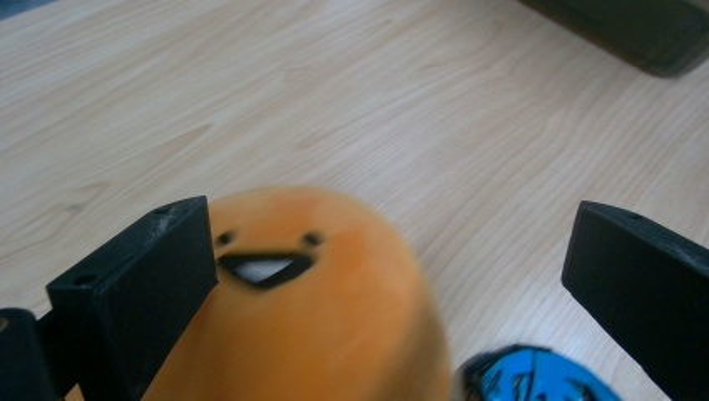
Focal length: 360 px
What's the camera depth reading for the blue toy car at (535, 380), in centimetres? Digits only. Answer: 16.3
What's the camera depth reading for the spot at (433, 116), in centimetres? Digits only. Answer: 25.8
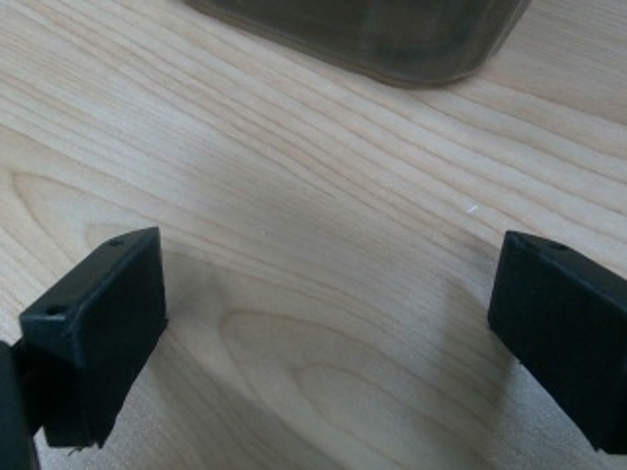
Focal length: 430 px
What's the camera depth reading for the box at (361, 32), in centimetres? Digits only. Answer: 13.8
What's the camera depth reading for the spot at (373, 288), in centimetres? Digits only. Answer: 10.6
